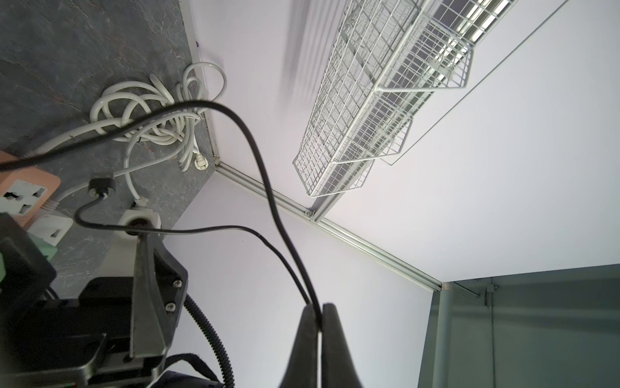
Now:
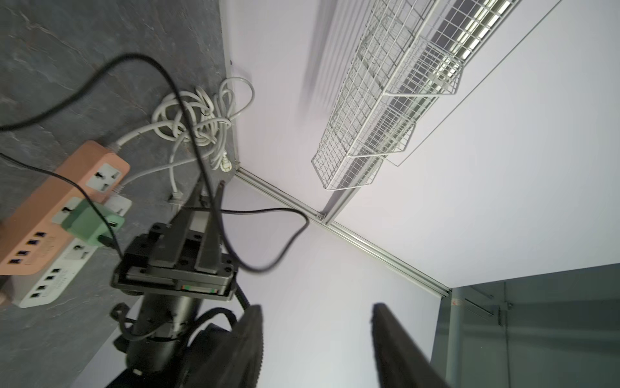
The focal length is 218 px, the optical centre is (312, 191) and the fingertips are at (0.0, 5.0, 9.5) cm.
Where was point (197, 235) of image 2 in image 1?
[118, 284]
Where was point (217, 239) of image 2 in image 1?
[147, 299]
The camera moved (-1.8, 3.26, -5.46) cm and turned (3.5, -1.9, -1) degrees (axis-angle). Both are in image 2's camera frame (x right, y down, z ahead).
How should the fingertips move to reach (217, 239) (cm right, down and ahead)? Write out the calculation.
In image 1: (147, 299)
Lens distortion: small
Corrected for the turn = (147, 299) rotated by (-3.5, 1.9, 1) degrees = (151, 310)
Shift in y = 310 - 239 = 71 px
Pixels from centre = 310 - 191 = 119 px
Depth = (focal length · move down - pixels from centre · move ahead) / shift = (218 · 3.26 - 119 · (-5.46)) / 71 = (710.68 - (-649.74)) / 71 = 1360.42 / 71 = 19.2 cm
Right of the camera ≈ -8.4 cm
Down from the camera ≈ 4.0 cm
Offset = (right, down, depth) - fingertips = (-8.4, 4.0, 19.2) - (0.0, 5.0, 9.5) = (-8.4, -1.0, 9.7) cm
Is that point where the fingertips would close? no
